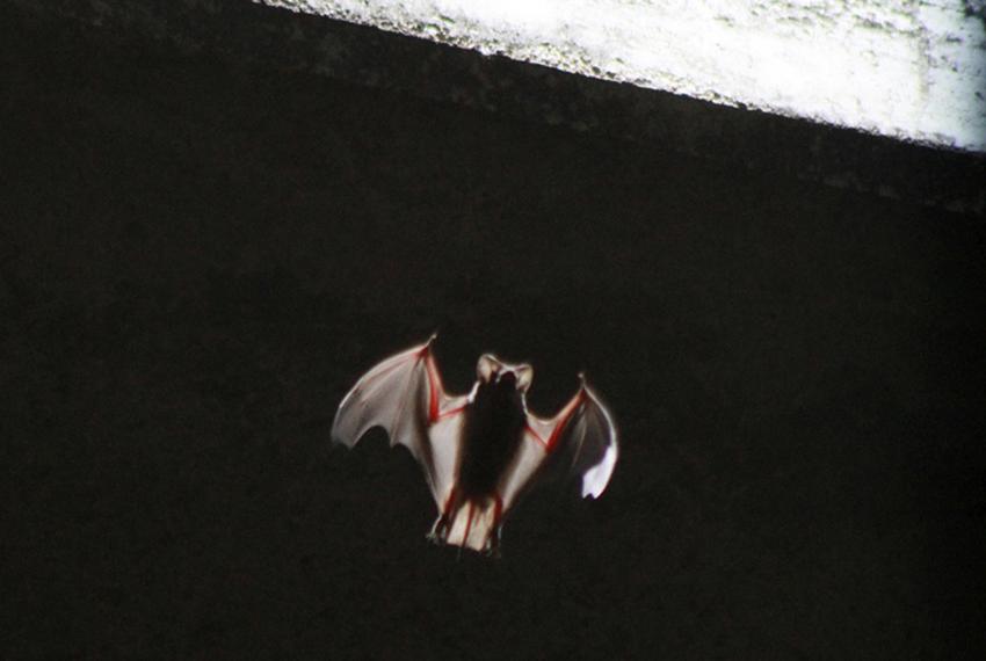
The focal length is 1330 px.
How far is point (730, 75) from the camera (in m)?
0.596
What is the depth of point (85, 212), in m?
0.646
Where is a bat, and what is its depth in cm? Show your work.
Pixel: (478, 437)
Opposite edges: (339, 405), (610, 470)
Size in the image = √((610 - 339)² + (470 - 405)²) = 279 px
Actual size ≈ 13.8 cm
Depth = focal length × actual size / size in the image = 1330 × 13.8 / 279 = 65.8 cm
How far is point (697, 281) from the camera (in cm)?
64.6
